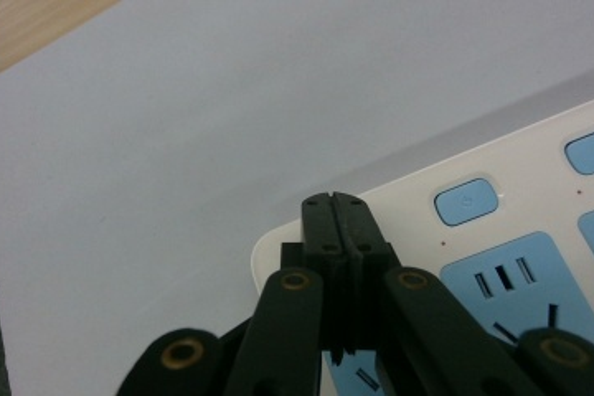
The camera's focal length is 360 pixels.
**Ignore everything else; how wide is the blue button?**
1 centimeter

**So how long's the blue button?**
2 centimeters

